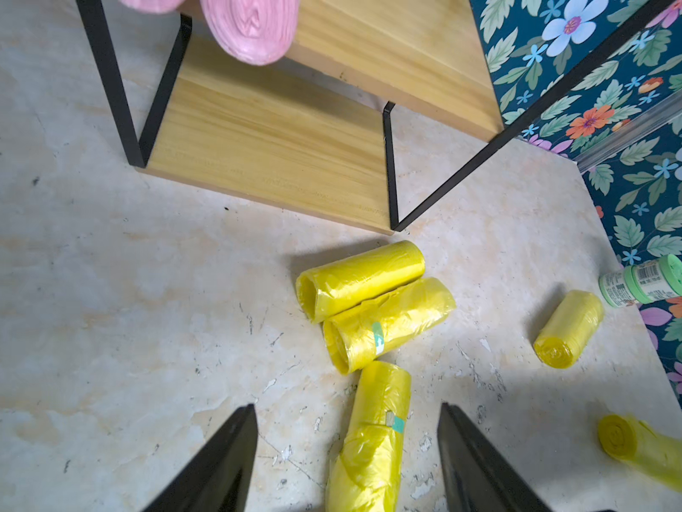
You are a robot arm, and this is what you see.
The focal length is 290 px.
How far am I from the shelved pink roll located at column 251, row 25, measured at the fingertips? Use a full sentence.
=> The gap between the jaw tips and the shelved pink roll located at column 251, row 25 is about 161 millimetres.
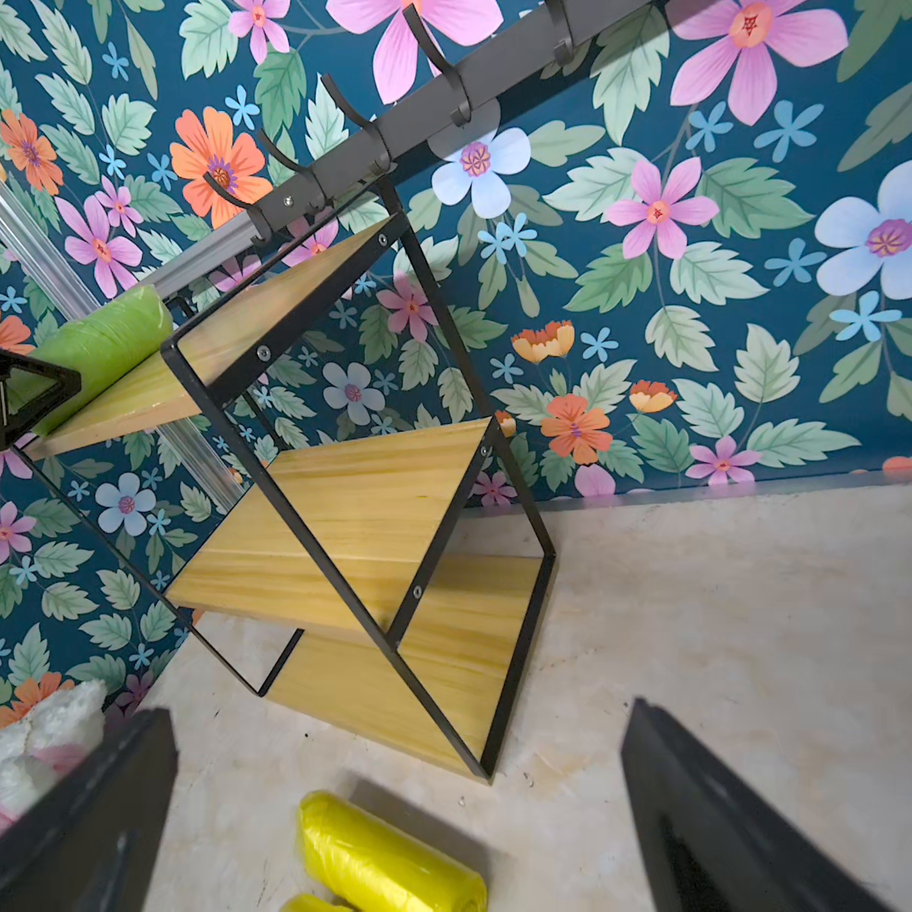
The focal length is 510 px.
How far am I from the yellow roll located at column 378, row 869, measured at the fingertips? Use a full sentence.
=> The gap between the jaw tips and the yellow roll located at column 378, row 869 is about 318 millimetres.
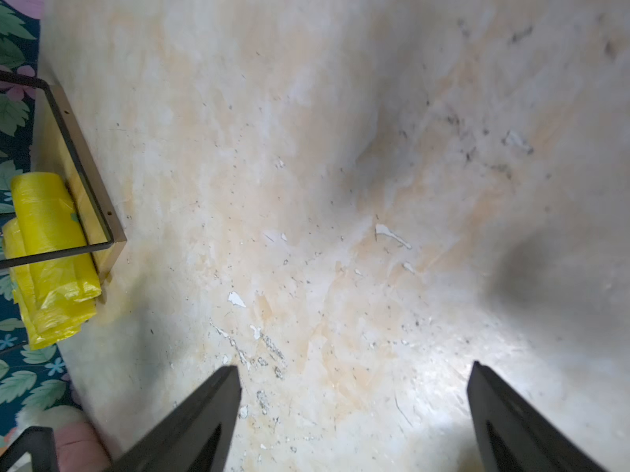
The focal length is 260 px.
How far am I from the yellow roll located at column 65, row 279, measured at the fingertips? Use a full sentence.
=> The gap between the jaw tips and the yellow roll located at column 65, row 279 is about 387 millimetres.
